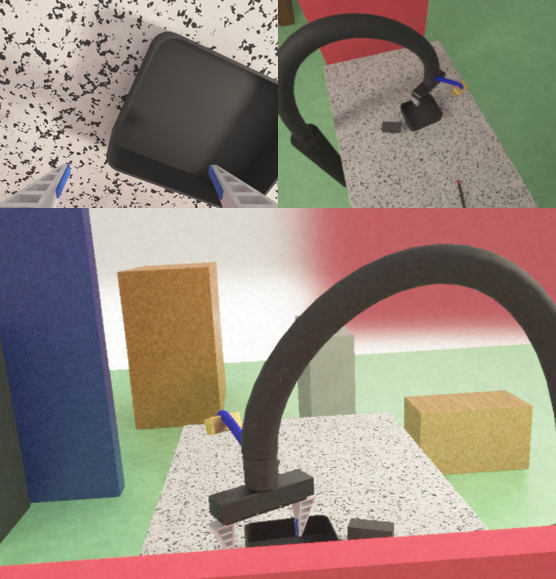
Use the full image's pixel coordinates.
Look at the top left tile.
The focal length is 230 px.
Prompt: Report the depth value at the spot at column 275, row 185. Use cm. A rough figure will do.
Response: The camera is 21 cm from the spot at column 275, row 185.

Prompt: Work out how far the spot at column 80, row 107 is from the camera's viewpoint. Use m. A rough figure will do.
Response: Somewhere near 0.19 m.

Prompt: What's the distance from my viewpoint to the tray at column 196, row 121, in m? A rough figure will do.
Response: About 0.19 m from the camera.

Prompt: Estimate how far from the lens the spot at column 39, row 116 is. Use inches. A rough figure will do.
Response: Somewhere near 7 in.

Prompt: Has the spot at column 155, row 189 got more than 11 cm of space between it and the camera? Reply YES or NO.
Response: YES

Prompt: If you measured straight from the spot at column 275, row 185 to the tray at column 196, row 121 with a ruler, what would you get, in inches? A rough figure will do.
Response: I get 4 in.

